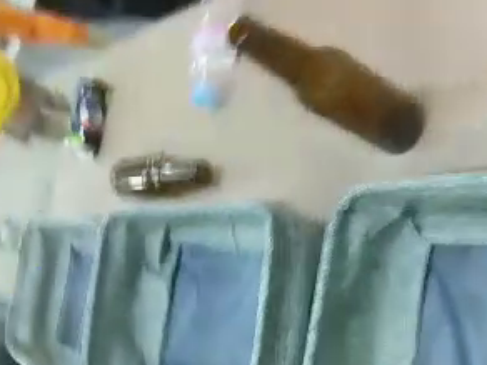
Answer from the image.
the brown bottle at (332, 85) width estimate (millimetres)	50
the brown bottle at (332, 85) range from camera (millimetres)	425
